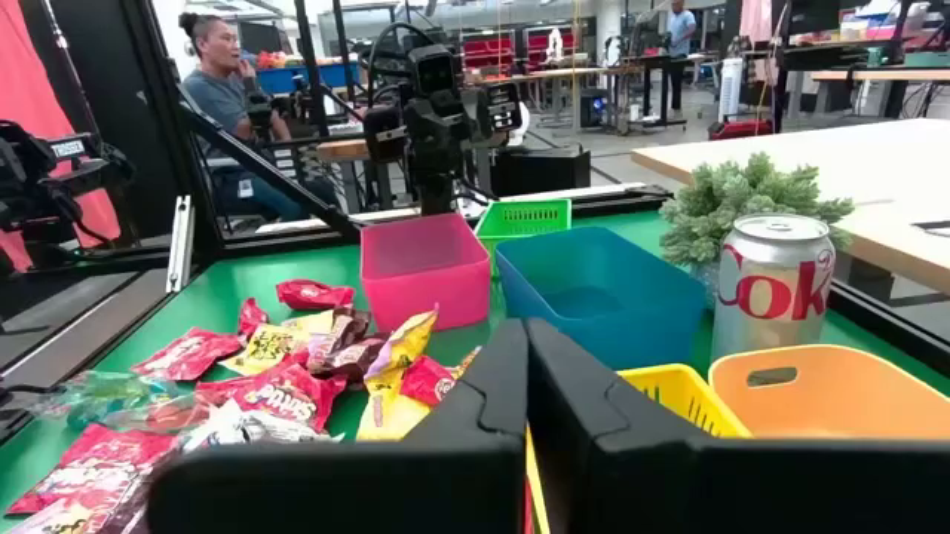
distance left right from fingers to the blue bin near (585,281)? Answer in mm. Roughly 114 mm to the right for the blue bin near (585,281).
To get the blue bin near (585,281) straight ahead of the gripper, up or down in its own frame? For pointing at the blue bin near (585,281), the required vertical shift in the gripper frame is down.
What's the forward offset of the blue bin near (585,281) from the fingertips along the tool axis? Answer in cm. Roughly 40.4 cm ahead of the tips.
